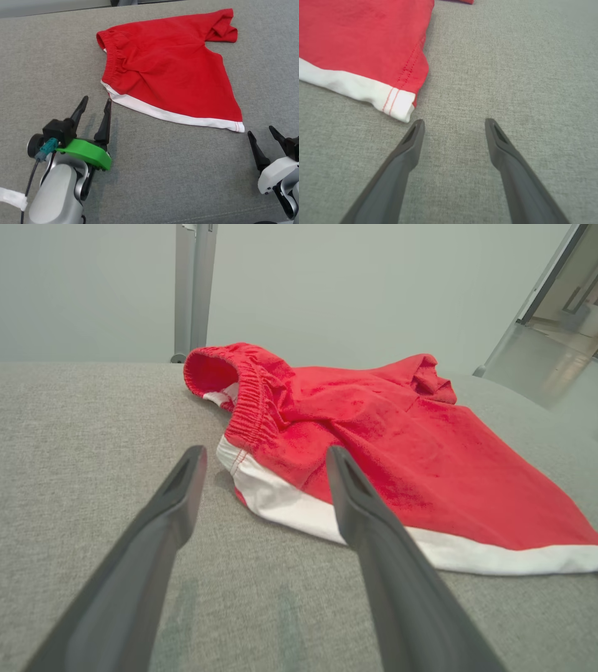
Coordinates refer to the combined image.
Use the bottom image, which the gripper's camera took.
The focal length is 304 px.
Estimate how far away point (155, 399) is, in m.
0.26
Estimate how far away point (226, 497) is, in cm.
18.8
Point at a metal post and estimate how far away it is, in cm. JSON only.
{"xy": [193, 286], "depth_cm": 58.8}
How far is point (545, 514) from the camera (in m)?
0.22
